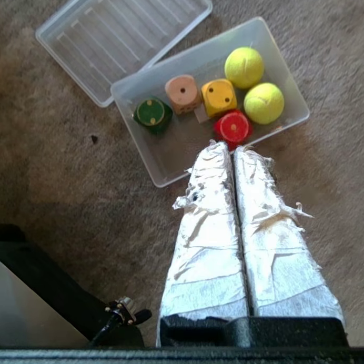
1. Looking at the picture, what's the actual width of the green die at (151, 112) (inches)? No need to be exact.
2 in
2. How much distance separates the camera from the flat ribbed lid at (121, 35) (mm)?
605 mm
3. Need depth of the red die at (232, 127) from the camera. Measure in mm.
546 mm
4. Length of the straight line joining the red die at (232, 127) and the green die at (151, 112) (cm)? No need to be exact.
13 cm
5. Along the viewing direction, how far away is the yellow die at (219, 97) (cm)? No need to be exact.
55 cm
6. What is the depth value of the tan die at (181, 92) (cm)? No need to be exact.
55 cm
